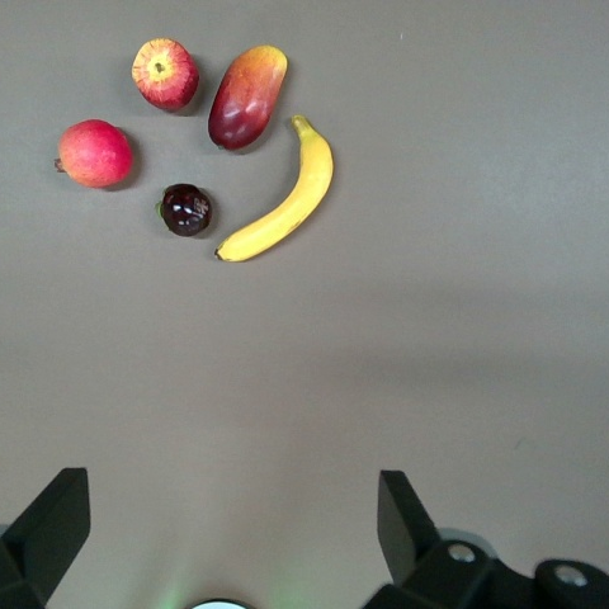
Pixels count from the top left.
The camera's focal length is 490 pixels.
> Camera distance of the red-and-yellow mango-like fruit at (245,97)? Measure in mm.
The red-and-yellow mango-like fruit at (245,97) sits about 528 mm away.
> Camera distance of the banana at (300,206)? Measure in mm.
The banana at (300,206) sits about 565 mm away.
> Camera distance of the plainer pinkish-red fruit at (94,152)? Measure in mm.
The plainer pinkish-red fruit at (94,152) sits about 541 mm away.
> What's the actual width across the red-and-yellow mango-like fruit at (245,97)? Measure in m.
My estimate is 0.06 m.
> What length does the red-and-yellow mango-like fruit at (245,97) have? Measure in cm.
About 12 cm.
